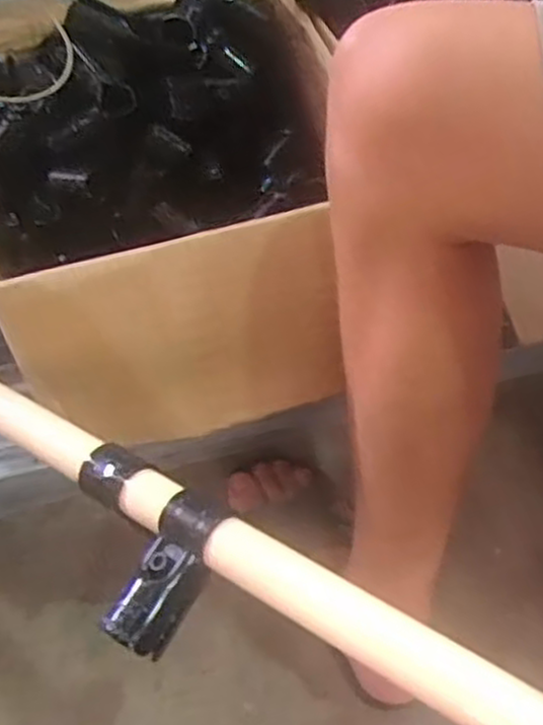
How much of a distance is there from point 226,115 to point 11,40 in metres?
0.201

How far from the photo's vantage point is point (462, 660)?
32.5cm

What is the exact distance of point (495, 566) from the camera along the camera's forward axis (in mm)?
705

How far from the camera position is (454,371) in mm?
453

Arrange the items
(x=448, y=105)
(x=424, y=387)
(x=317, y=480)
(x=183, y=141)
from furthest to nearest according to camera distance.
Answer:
(x=317, y=480)
(x=183, y=141)
(x=424, y=387)
(x=448, y=105)

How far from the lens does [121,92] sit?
65.5cm

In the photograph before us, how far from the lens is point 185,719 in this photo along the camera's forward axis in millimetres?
663

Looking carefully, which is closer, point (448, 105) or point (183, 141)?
point (448, 105)

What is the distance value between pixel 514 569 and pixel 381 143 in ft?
1.523

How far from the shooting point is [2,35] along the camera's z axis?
70.4 cm

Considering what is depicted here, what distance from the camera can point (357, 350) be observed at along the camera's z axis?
472mm

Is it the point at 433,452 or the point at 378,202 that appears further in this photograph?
the point at 433,452

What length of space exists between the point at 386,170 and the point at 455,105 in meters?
0.045

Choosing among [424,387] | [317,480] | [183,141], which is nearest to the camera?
[424,387]

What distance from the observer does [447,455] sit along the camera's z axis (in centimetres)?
47.9

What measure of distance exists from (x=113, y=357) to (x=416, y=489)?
21.3cm

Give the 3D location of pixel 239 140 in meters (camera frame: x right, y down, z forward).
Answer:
(-0.025, -0.184, 0.667)

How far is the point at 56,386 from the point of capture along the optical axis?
532 millimetres

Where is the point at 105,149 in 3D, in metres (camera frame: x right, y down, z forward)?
(-0.127, -0.166, 0.637)

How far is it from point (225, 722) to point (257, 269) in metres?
0.389

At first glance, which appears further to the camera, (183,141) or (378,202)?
(183,141)

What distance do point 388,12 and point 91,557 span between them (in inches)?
20.45

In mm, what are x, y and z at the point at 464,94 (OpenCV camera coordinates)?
(93, -128, 374)
